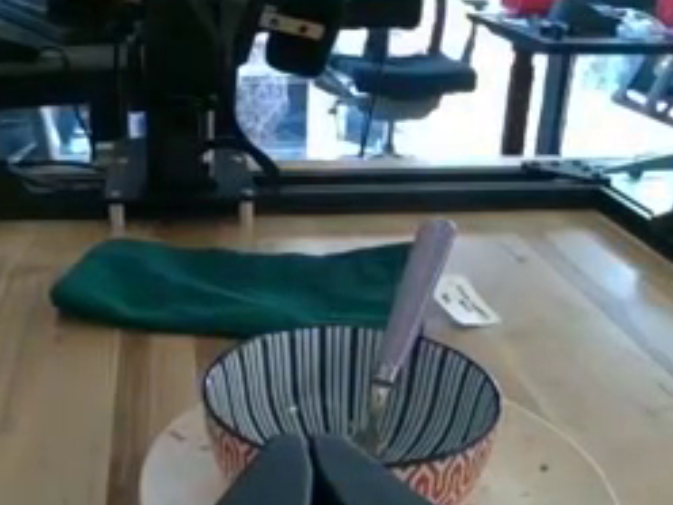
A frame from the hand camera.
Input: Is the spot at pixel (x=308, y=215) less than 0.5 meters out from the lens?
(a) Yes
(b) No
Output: b
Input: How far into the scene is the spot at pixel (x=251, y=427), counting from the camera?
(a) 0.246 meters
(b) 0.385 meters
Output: b
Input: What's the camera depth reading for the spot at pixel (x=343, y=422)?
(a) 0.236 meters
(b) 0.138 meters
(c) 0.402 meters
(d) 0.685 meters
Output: c
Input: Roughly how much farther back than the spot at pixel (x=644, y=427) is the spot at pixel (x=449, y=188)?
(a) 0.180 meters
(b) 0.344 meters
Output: b
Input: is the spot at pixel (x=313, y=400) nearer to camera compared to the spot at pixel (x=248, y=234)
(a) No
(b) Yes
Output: b
